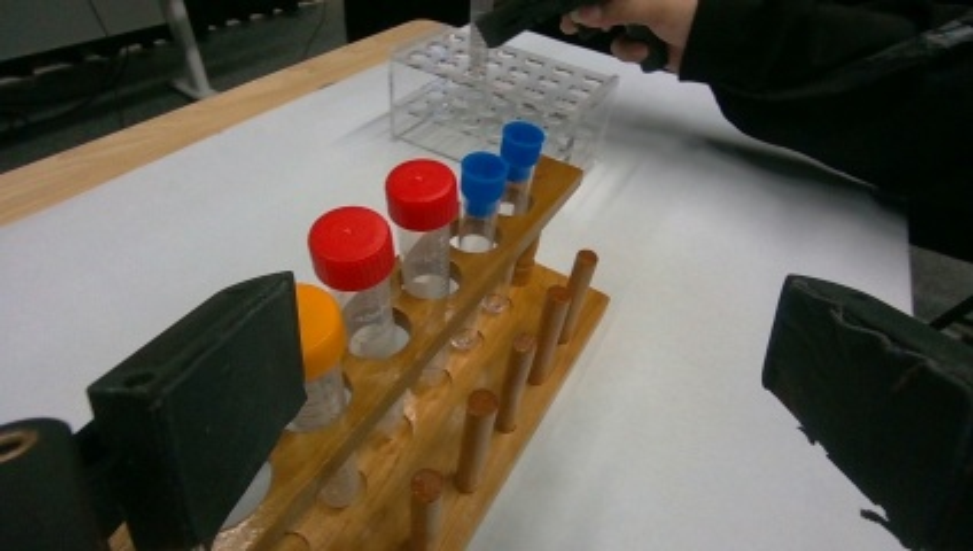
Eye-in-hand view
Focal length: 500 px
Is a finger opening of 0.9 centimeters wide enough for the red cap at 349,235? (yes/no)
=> No
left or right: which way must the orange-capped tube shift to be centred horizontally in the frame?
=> Right
